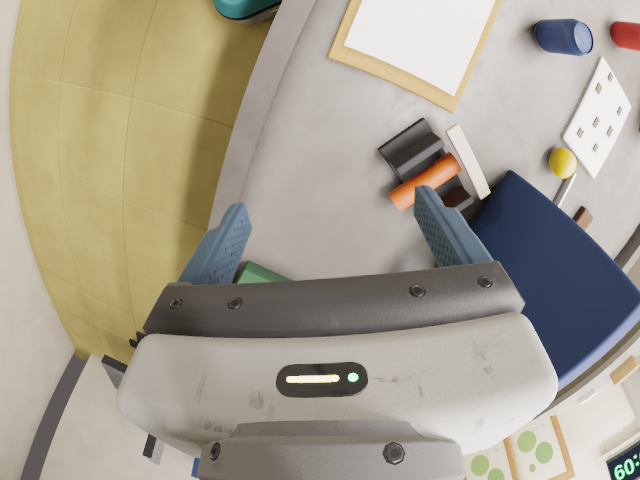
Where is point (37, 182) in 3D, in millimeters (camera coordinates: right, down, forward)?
(-2053, -418, 1222)

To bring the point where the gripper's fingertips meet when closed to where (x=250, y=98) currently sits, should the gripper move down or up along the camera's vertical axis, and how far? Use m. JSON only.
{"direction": "up", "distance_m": 0.177}

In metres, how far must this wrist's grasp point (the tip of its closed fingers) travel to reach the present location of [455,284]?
0.103

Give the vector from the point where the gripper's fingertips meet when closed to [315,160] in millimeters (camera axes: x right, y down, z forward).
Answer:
(-13, -106, 262)

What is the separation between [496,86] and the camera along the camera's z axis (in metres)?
0.333

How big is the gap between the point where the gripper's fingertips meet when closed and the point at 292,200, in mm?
312

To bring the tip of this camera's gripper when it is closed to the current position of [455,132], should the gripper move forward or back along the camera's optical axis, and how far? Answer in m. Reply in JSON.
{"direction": "forward", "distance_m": 0.163}

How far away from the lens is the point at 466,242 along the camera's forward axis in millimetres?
102

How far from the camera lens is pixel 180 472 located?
2.080 metres

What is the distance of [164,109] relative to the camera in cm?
105.4

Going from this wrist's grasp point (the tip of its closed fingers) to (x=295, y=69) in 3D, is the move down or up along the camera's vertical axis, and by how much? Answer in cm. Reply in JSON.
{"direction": "up", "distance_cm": 22.5}

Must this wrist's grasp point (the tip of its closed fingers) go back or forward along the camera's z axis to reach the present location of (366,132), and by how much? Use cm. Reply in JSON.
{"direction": "forward", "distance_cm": 23.4}

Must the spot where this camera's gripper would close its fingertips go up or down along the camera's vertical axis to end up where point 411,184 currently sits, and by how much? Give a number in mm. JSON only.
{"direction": "up", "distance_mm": 66}

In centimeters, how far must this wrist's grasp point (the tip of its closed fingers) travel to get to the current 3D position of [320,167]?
28.6

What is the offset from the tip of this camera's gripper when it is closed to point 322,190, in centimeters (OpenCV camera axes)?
(-0.2, -6.3, 29.2)

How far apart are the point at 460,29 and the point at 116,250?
6.826 feet

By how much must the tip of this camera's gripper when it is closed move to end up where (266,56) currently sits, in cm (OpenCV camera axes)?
(-7.7, -22.5, 14.5)

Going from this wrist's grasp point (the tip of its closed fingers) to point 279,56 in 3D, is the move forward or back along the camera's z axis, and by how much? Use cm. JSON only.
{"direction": "forward", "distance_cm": 14.5}

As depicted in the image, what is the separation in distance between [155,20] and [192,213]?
40.13 inches

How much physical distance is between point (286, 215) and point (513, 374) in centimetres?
45.7
